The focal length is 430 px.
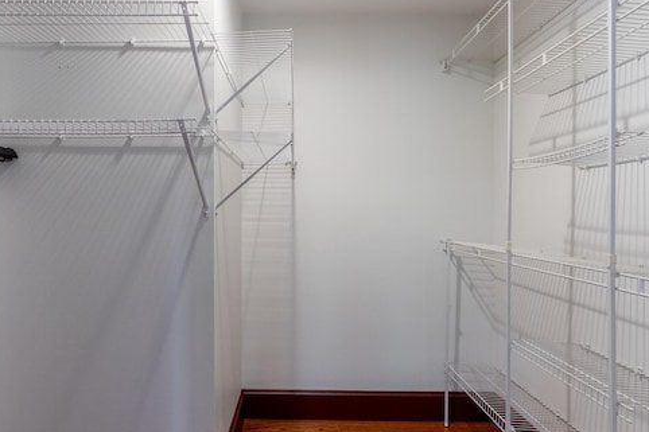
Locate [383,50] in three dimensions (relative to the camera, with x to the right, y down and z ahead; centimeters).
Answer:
(33, -94, 244)

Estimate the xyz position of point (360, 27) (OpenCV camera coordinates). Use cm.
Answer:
(20, -107, 243)

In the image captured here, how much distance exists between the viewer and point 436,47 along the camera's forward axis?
2454mm

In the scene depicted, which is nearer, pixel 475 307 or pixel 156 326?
pixel 156 326

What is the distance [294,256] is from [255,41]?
1186 mm

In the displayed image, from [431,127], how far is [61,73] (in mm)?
1844

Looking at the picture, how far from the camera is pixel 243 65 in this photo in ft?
7.37

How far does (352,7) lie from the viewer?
2346mm

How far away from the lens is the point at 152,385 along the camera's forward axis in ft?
5.11

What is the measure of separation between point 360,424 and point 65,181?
189 cm

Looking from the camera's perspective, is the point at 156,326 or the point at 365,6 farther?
the point at 365,6

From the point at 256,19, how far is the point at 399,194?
128 centimetres

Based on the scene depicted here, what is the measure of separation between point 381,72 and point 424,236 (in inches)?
37.7

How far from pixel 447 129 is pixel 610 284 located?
1.48 metres

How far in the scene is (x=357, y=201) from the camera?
2.44 meters

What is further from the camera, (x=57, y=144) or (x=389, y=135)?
(x=389, y=135)

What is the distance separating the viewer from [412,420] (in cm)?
241

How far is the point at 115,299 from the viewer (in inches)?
60.8

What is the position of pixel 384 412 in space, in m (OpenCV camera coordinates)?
(0.32, 1.08, 2.41)

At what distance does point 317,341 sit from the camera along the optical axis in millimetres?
2418

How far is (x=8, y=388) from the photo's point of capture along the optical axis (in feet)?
4.97
